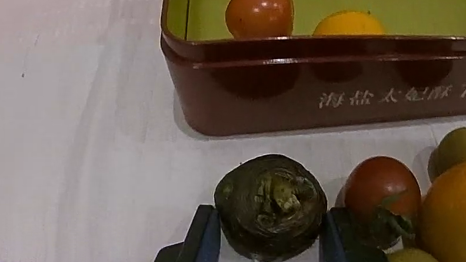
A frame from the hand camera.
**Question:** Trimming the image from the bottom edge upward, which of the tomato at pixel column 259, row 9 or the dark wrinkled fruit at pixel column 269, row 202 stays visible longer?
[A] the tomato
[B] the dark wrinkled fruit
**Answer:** [A] the tomato

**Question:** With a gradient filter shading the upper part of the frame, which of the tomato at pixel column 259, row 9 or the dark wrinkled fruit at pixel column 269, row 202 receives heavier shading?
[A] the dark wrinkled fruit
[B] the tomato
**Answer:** [B] the tomato

